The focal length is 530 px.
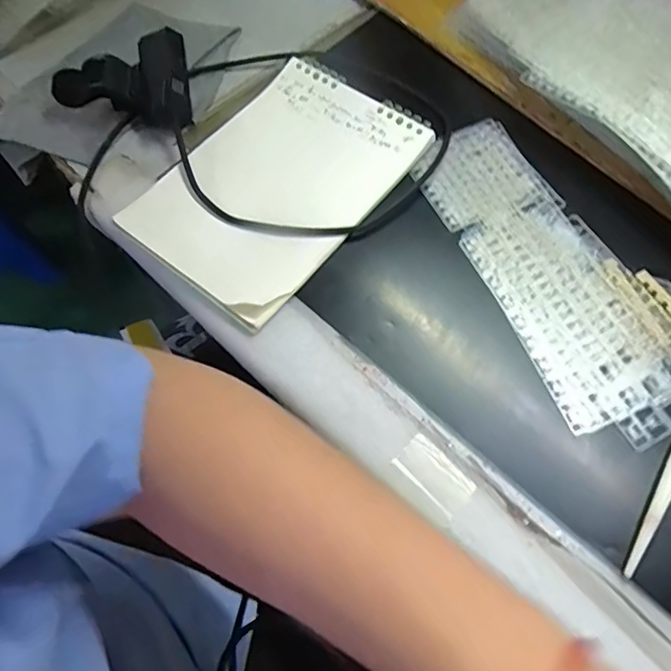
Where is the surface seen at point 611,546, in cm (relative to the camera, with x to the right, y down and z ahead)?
(15.0, 11.4, 28.6)

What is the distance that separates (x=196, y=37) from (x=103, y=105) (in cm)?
10.1

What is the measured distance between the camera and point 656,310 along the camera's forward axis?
341mm

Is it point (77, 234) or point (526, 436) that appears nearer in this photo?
point (526, 436)

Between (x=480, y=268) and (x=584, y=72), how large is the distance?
0.162 metres

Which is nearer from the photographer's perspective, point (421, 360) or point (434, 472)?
point (434, 472)

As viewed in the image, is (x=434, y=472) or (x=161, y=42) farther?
(x=161, y=42)

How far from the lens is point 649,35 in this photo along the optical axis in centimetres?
36.1

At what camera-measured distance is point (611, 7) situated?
1.260ft

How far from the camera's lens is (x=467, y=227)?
1.240ft

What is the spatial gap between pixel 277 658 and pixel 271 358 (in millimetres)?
331

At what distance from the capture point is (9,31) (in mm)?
460

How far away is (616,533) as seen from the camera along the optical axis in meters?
0.288

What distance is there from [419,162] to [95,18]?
344 mm

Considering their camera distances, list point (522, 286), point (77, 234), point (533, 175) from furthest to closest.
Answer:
point (77, 234)
point (533, 175)
point (522, 286)

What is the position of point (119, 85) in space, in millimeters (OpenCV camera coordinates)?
(-166, -193, 403)

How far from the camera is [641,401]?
1.040 ft

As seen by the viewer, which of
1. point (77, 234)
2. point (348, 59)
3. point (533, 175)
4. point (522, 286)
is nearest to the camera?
point (522, 286)

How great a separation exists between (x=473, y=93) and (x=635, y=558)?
384 mm

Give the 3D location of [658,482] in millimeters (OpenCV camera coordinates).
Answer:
(181, 82, 294)

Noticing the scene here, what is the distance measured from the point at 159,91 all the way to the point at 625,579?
45.4cm

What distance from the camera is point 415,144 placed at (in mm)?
406

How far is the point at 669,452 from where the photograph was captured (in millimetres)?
301
